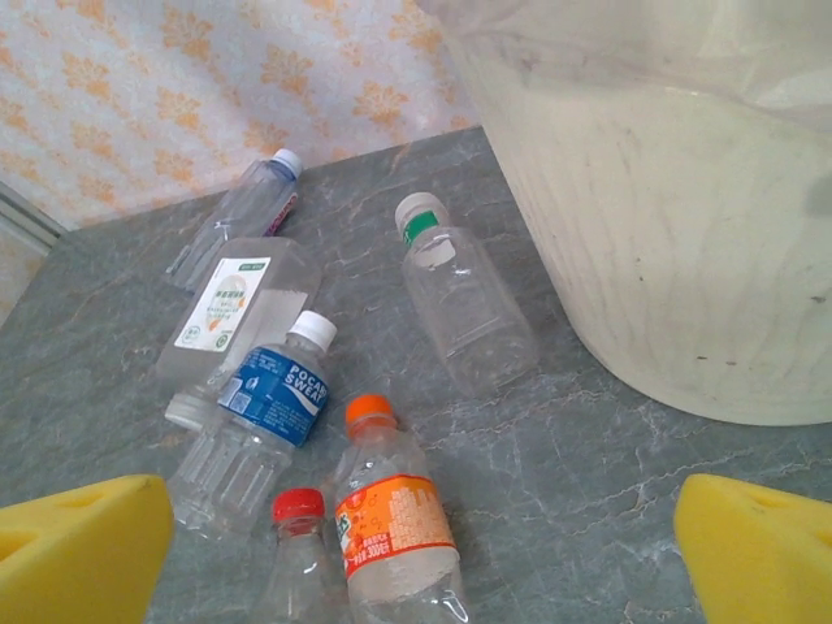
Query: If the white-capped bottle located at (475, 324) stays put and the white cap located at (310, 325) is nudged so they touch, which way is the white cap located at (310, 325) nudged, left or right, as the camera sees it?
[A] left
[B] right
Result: [B]
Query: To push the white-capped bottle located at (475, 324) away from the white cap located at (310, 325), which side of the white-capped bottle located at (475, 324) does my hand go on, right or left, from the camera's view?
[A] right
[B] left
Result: [B]
